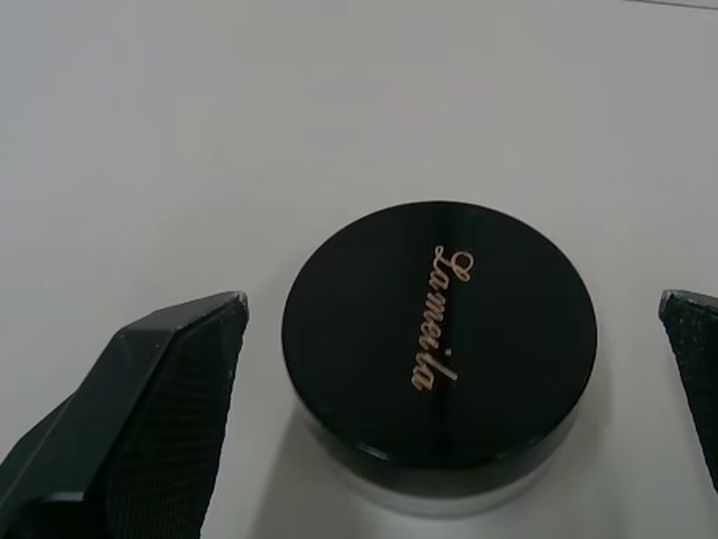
Taking depth into account, what's the distance between the black compact at (439, 350) and the point at (320, 535)? Round it. Answer in a sentence. -> The real-world distance between the black compact at (439, 350) and the point at (320, 535) is approximately 0.04 metres.
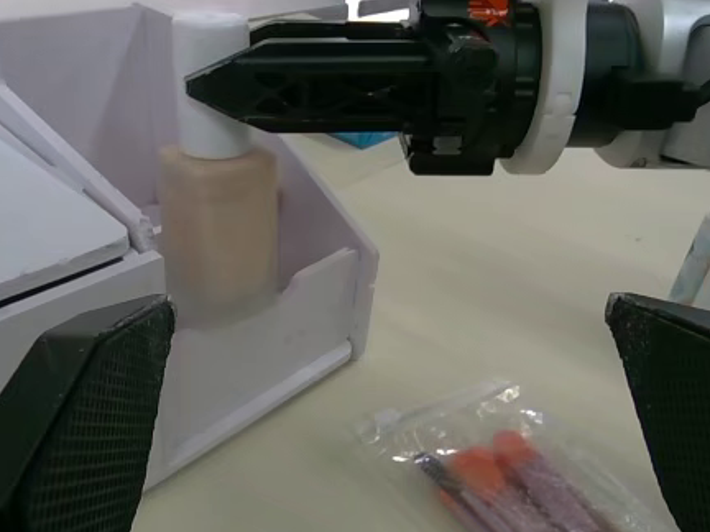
Taking depth into account, what's the distance between the beige bottle at (214, 209) and the point at (492, 332)? Round it. Answer in a sentence. -> The real-world distance between the beige bottle at (214, 209) and the point at (492, 332) is approximately 0.19 metres.
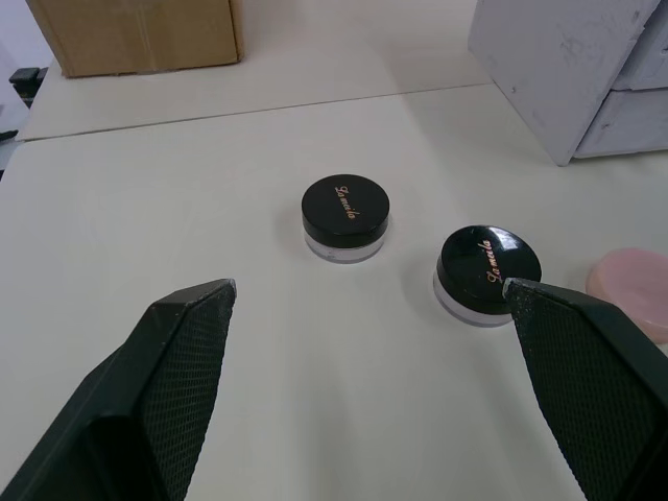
Taking depth into account, what's the distance between the point at (435, 306) and the compacts at (344, 215)? Round it. Answer in a sentence. -> The real-world distance between the point at (435, 306) and the compacts at (344, 215) is approximately 0.07 metres.
